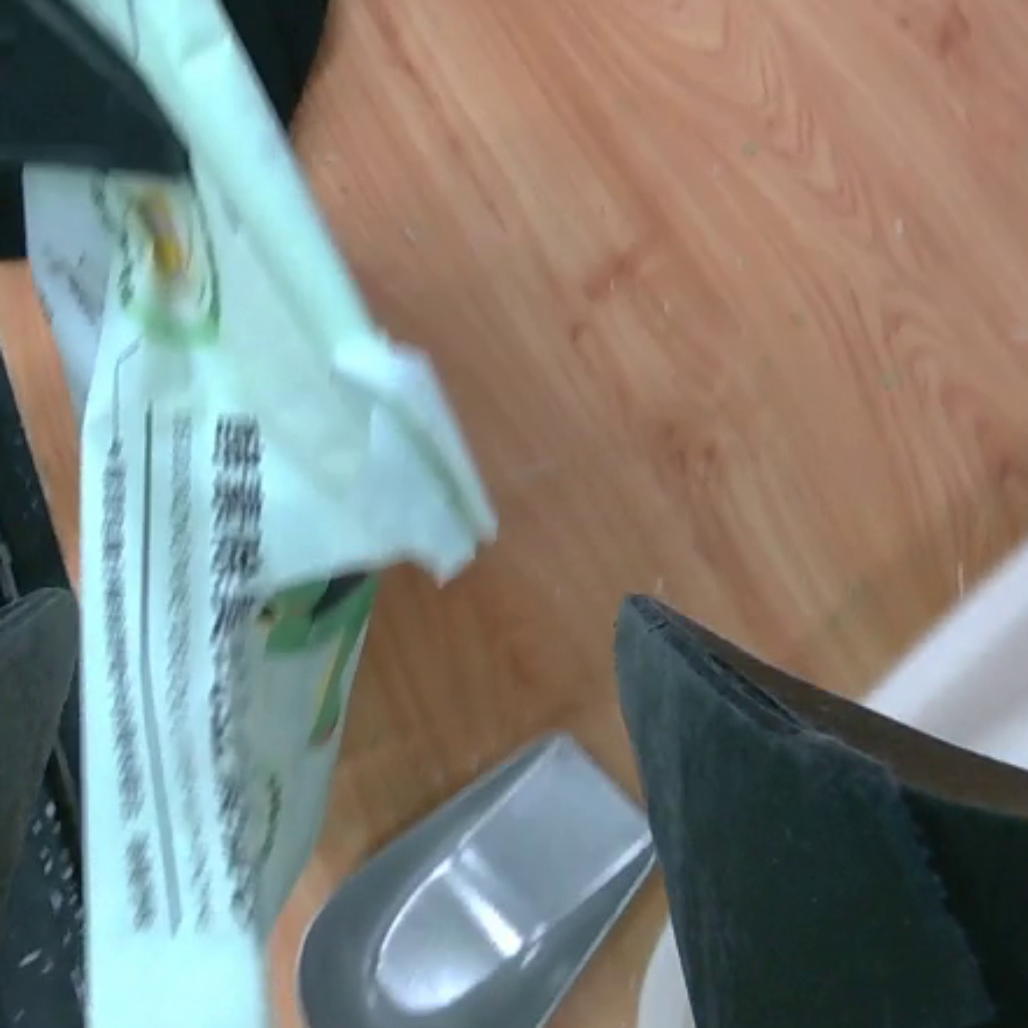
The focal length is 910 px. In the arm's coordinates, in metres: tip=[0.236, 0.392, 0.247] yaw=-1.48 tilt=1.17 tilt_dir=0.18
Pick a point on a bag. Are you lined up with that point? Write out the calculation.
Bag: at (276, 455)
Where the gripper would land if lowered vertically: (475, 709)
Gap right in the picture: about -0.023 m
Gap up in the picture: about 0.041 m
Picture right, in the arm's axes = (cos(yaw), sin(yaw)) = (cos(-1.48), sin(-1.48)) = (0.091, -0.996)
Picture up, in the arm's axes = (-sin(yaw), cos(yaw)) = (0.996, 0.091)
Move = gap right * picture right + gap up * picture up = -0.023 * (0.091, -0.996) + 0.041 * (0.996, 0.091) = (0.039, 0.027) m
Target = tip + move = (0.236, 0.392) + (0.039, 0.027) = (0.275, 0.419) m
Length of the move = sqrt(0.039^2 + 0.027^2) = 0.047 m
Lined up (within 0.02 m)? 0.047 >= 0.02, so no
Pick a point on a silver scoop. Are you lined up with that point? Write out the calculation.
Silver scoop: at (446, 952)
Where the gripper would land if lowered vertically: (475, 709)
Gap right in the picture: about -0.013 m
Gap up in the picture: about -0.090 m
Picture right, in the arm's axes = (cos(yaw), sin(yaw)) = (cos(-1.48), sin(-1.48)) = (0.091, -0.996)
Picture up, in the arm's axes = (-sin(yaw), cos(yaw)) = (0.996, 0.091)
Move = gap right * picture right + gap up * picture up = -0.013 * (0.091, -0.996) + (-0.090) * (0.996, 0.091) = (-0.091, 0.005) m
Target = tip + move = (0.236, 0.392) + (-0.091, 0.005) = (0.145, 0.397) m
Length of the move = sqrt((-0.091)^2 + 0.005^2) = 0.091 m
Lined up (within 0.02 m)? 0.091 >= 0.02, so no
